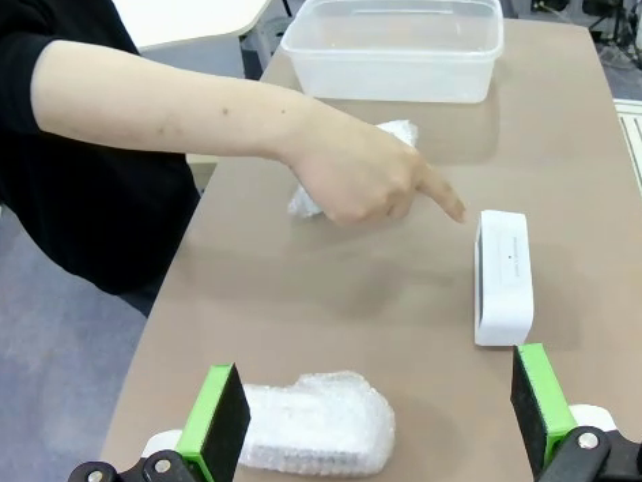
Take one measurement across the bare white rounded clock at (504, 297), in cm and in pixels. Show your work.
Physical size ≈ 13.9 cm
Edge pixels: (504, 211), (504, 346)
Size in the image = 346 - 211 = 135 px
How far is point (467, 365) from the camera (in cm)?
47.7
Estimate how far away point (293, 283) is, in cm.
55.7
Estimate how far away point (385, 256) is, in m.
0.569
